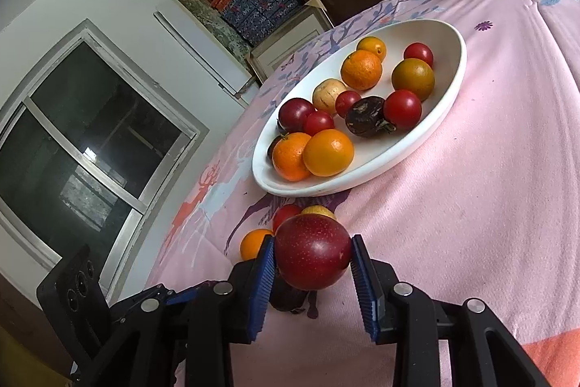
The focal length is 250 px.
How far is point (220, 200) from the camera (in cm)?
37.2
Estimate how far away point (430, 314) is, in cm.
6.3
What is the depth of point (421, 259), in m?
0.124
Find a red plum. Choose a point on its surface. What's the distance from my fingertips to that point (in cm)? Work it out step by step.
Where the fingertips would meet: at (316, 247), depth ≈ 12.9 cm
Red plum: at (312, 251), depth ≈ 10.5 cm
Ahead = object depth - fingertip depth = 10.5 - 12.9 = -2.4 cm
Right of the fingertips ≈ -0.2 cm
Down from the fingertips ≈ -0.5 cm
Straight-line distance = √(ahead² + right² + down²) = √((-2.4)² + (-0.2)² + (-0.5)²) = 2.5 cm
